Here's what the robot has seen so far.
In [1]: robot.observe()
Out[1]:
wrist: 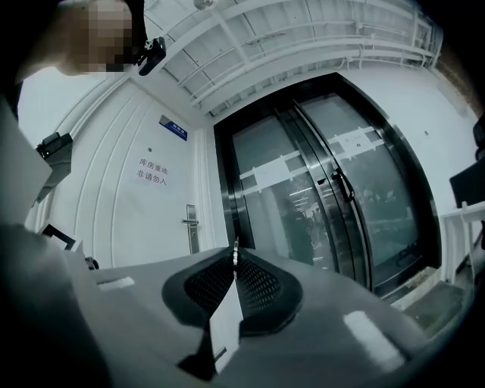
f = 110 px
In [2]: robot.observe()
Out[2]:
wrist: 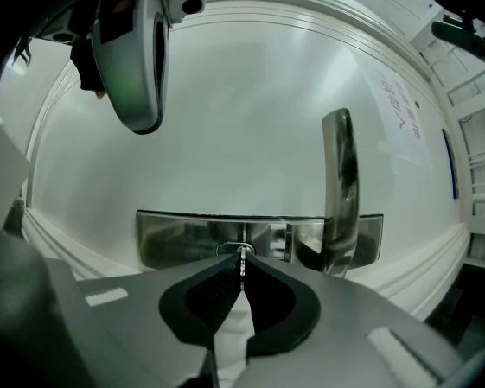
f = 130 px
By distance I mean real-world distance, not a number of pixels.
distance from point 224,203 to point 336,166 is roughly 11 centimetres
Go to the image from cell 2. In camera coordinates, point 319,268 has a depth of 9 centimetres.
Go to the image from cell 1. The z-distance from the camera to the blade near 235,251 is 10 centimetres.
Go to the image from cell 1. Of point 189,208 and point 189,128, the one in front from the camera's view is point 189,208.
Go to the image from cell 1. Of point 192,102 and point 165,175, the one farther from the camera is point 192,102.
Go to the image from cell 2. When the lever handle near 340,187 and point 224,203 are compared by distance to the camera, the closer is the lever handle near 340,187.
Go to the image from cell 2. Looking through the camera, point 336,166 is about 8 centimetres away.
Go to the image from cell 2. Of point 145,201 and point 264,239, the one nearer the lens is point 264,239.
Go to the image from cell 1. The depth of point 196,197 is 84 centimetres.
